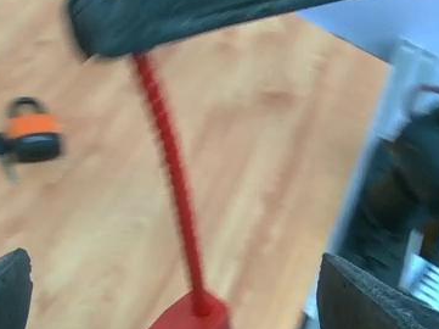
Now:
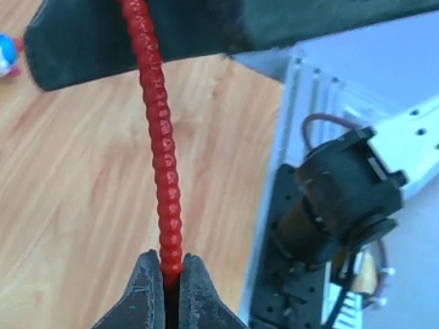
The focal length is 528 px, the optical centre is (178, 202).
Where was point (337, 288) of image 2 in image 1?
[421, 260]
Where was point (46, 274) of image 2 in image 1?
[147, 210]
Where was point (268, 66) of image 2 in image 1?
[374, 47]
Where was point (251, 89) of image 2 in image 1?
[356, 67]
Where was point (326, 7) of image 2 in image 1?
moved
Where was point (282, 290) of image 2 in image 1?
[364, 253]
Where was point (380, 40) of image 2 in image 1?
out of view
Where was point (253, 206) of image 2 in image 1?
[346, 175]
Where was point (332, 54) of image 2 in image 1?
out of view
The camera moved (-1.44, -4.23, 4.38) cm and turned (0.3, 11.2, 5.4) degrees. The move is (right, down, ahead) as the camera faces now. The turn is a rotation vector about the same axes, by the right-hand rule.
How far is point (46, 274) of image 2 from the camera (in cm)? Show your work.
Same point in image 1: (147, 210)
Lens distortion: small
Corrected for the turn = (147, 210) rotated by (-0.3, -11.2, -5.4) degrees = (42, 221)
Disparity in y = 221 - 274 = -53 px
Pixels from centre = 221 - 202 = 19 px
Depth = (focal length * move down - pixels from centre * move ahead) / disparity = (528 * (-4.23) - 19 * 4.38) / (-53) = (-2233.44 - 83.22) / (-53) = -2316.66 / (-53) = 43.7 cm
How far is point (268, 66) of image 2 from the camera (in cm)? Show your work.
Same point in image 1: (374, 47)
Lens distortion: small
Corrected for the turn = (374, 47) rotated by (-0.3, -11.2, -5.4) degrees = (249, 45)
Disparity in y = 45 - 66 = -21 px
Pixels from centre = 45 - 202 = -157 px
Depth = (focal length * move down - pixels from centre * move ahead) / disparity = (528 * (-4.23) - (-157) * 4.38) / (-21) = (-2233.44 - (-687.66)) / (-21) = -1545.78 / (-21) = 73.6 cm
